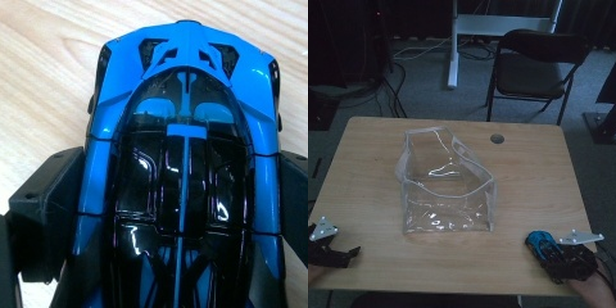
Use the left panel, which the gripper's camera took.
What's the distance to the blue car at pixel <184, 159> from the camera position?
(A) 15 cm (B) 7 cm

B

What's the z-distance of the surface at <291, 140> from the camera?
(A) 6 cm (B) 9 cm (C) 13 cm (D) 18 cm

C

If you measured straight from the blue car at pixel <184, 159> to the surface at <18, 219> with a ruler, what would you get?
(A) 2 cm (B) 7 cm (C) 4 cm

C

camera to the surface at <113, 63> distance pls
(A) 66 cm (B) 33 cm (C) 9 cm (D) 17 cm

C

